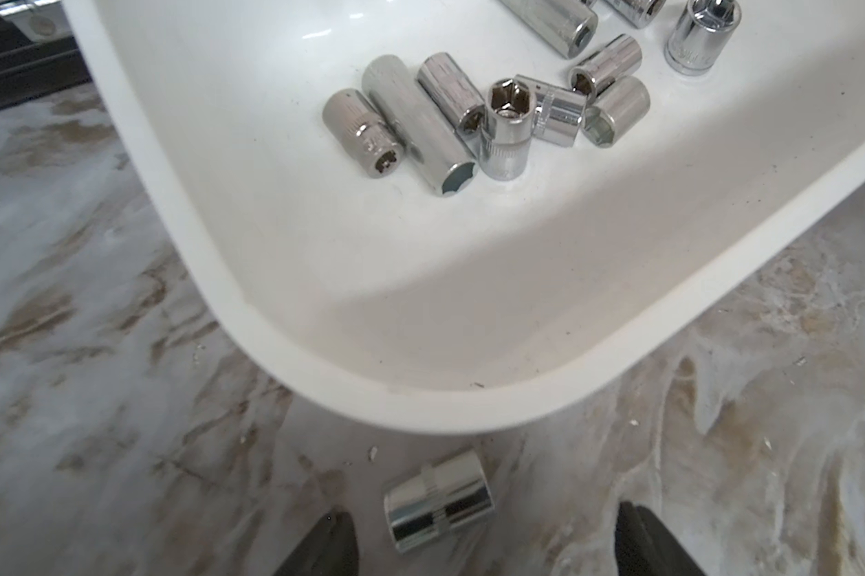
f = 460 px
Swiping the short chrome socket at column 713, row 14 away from the gripper: right or left, from the camera's view?
1. left
2. right
2
Suppose you stand behind the camera facing the same way. Which shoulder, left or right, is the short chrome socket closer to?
1. right
2. left
1
